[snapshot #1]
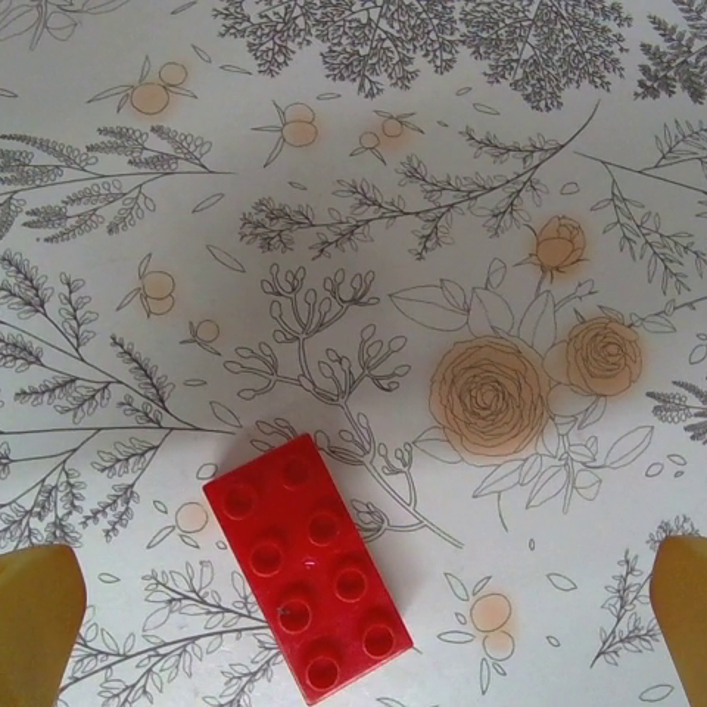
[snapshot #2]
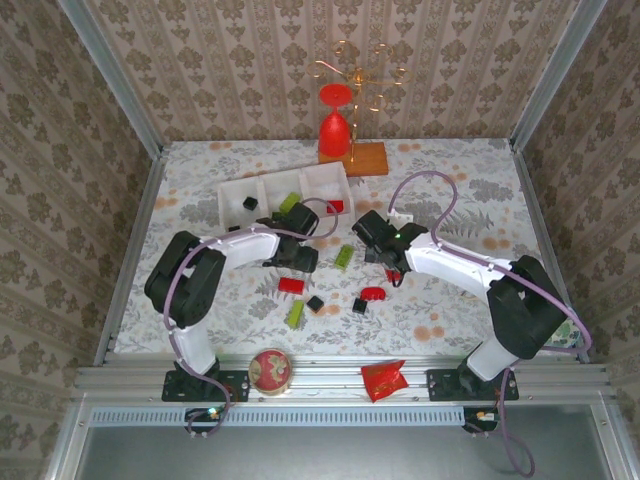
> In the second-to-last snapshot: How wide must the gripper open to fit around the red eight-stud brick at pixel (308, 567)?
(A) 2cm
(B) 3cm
B
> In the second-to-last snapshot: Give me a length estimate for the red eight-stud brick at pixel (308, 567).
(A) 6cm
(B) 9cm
A
